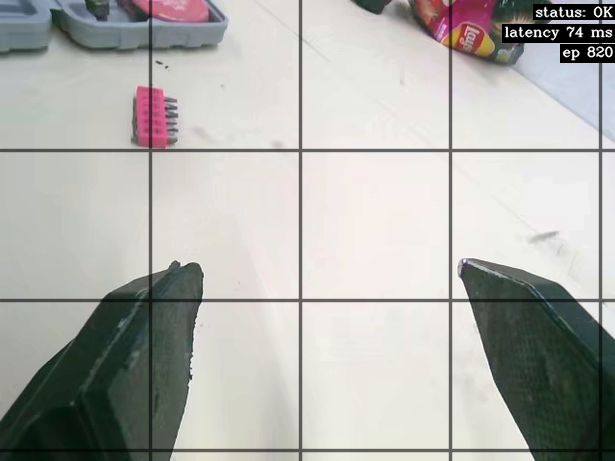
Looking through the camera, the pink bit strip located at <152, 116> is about 8.2 inches away.
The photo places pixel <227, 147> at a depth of 8.6 inches.
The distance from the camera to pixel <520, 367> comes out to 2.9 inches.
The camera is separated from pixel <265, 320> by 6.3 inches.
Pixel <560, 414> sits 2.5 inches from the camera.
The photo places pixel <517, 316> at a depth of 3.0 inches.
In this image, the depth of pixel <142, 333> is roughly 2.5 inches.
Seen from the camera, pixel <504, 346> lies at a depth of 3.1 inches.
